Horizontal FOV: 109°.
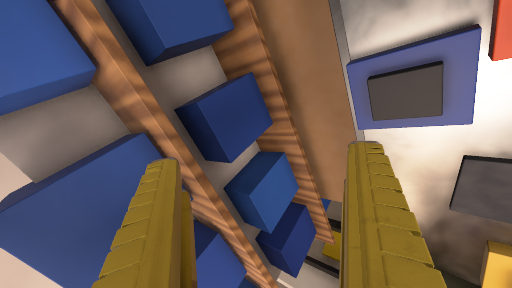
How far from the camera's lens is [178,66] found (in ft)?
1.734

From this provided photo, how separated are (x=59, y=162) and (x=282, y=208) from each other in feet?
1.971

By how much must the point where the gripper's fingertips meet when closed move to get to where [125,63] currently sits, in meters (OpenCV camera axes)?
(-0.201, -0.144, 0.134)

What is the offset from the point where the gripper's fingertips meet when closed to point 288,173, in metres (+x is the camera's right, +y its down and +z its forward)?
(0.117, 0.088, 0.552)

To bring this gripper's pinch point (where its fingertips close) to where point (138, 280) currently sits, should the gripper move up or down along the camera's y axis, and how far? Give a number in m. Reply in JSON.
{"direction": "down", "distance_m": 0.021}

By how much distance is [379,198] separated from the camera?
7.8cm

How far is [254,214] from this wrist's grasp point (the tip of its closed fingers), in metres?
0.508

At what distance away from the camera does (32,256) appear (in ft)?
0.829

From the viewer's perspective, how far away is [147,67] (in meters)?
0.471

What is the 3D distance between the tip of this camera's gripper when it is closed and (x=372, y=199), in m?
0.080

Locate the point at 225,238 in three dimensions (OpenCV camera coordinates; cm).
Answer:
(-8.2, 25.5, 50.0)

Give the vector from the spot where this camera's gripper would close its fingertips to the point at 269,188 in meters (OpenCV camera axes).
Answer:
(0.040, 0.125, 0.471)

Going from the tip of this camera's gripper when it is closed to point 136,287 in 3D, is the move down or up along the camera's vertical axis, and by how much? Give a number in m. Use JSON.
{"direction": "down", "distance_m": 0.022}

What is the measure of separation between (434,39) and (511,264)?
0.446 m

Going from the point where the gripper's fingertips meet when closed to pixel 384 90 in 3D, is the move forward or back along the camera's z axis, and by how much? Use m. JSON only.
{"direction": "forward", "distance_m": 0.145}

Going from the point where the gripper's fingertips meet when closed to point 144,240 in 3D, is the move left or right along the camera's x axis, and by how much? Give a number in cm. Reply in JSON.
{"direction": "left", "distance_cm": 4.9}

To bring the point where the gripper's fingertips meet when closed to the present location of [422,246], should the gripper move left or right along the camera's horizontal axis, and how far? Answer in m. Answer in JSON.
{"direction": "right", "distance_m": 0.047}

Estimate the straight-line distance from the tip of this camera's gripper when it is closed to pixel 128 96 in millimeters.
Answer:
298

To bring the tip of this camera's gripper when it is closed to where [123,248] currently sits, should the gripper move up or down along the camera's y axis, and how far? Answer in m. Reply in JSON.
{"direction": "down", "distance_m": 0.017}

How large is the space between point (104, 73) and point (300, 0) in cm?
48.0
